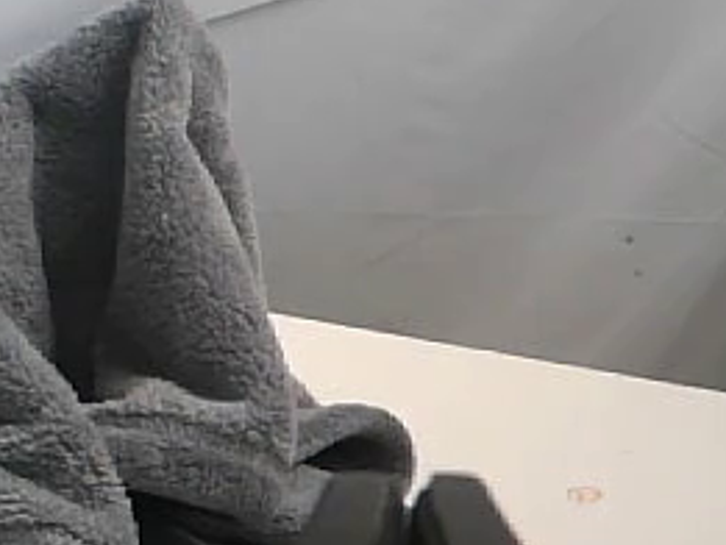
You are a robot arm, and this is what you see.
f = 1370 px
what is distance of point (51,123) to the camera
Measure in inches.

18.8 in

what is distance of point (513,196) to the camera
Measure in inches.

49.6 in

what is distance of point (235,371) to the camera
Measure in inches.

17.0 in

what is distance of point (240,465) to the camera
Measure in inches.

16.4 in

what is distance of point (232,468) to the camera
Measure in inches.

16.3 in

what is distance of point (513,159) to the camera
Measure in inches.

49.2 in

